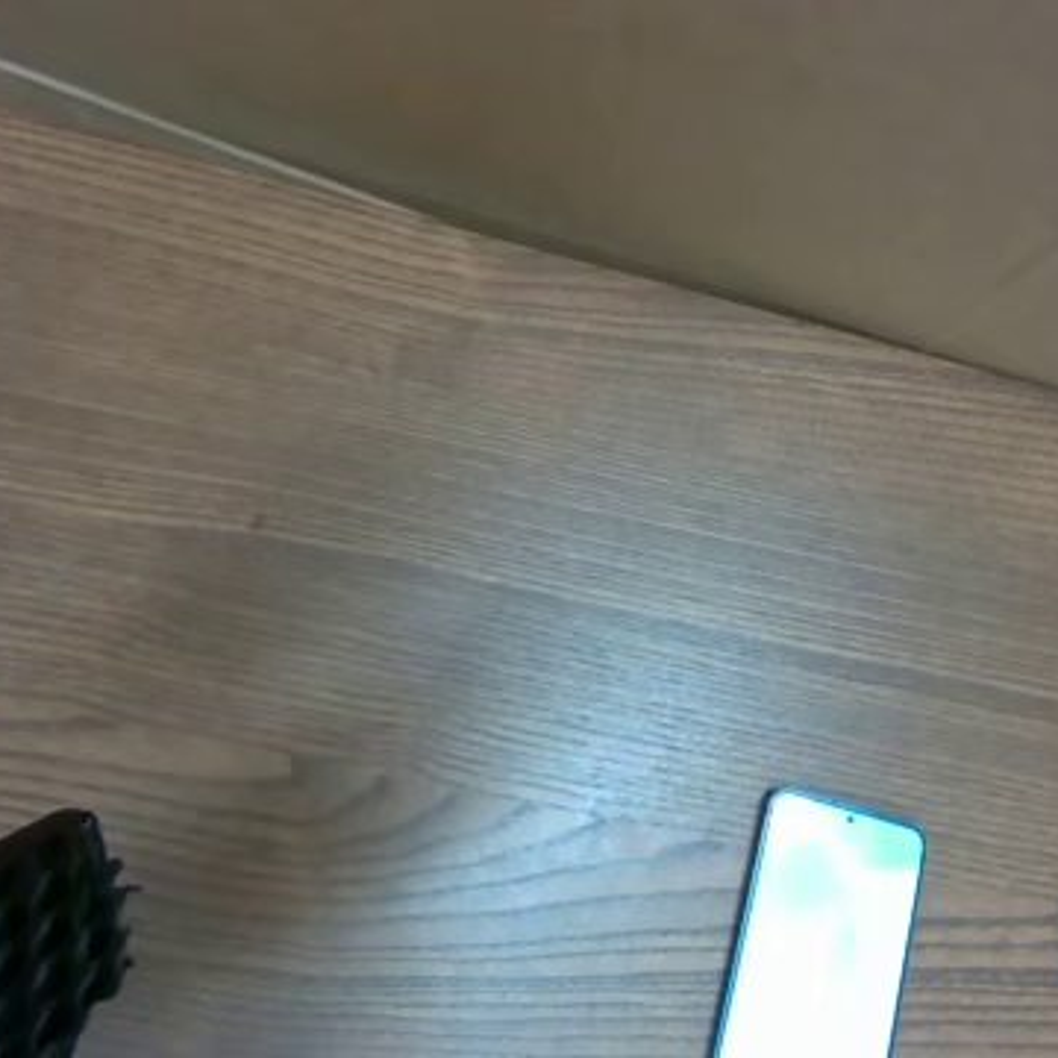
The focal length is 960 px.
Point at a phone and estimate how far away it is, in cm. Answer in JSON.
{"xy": [824, 938], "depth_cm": 40.7}
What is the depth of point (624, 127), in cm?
36.7
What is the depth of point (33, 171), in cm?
42.6
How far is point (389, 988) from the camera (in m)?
0.379
